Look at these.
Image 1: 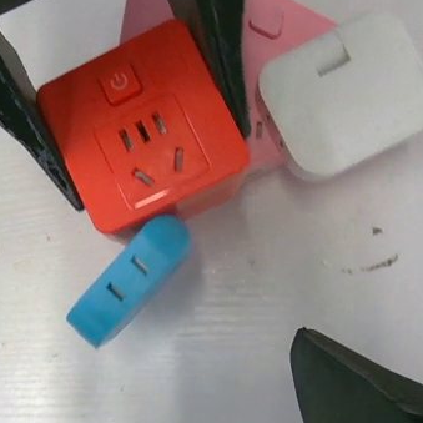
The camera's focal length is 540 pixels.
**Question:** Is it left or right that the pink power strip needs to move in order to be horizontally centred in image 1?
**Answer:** left

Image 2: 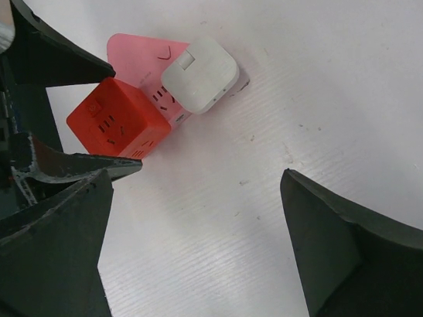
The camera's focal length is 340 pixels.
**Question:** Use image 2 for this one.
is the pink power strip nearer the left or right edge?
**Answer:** left

